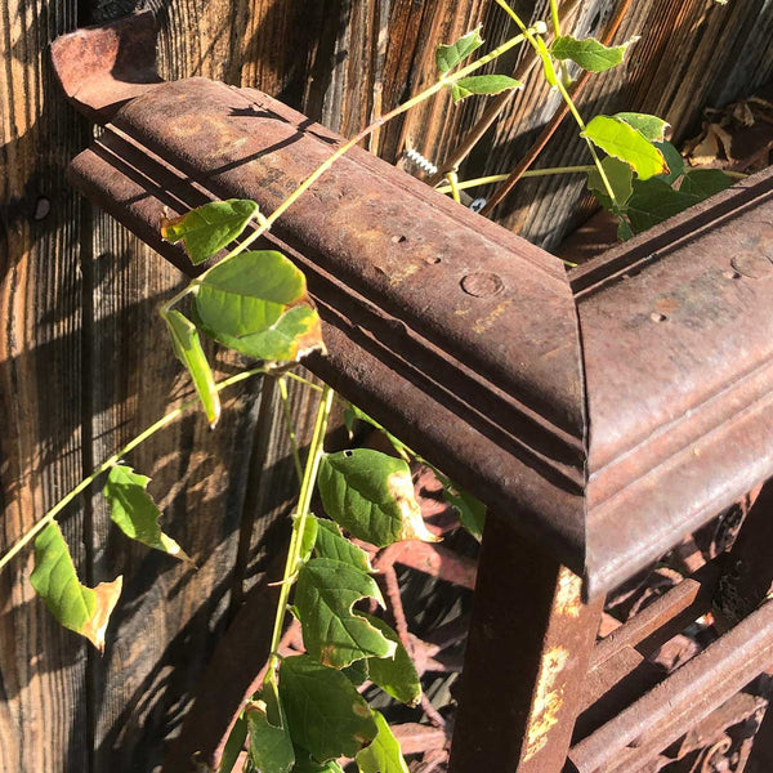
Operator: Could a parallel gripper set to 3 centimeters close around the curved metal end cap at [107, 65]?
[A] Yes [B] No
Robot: B
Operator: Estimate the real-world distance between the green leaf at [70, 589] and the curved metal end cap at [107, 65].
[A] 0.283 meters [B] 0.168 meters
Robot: A
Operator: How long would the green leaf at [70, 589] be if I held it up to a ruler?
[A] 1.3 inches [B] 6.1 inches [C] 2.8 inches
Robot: C
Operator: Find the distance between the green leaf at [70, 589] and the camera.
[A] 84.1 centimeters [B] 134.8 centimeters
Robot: A
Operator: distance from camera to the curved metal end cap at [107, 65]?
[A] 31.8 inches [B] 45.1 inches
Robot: A
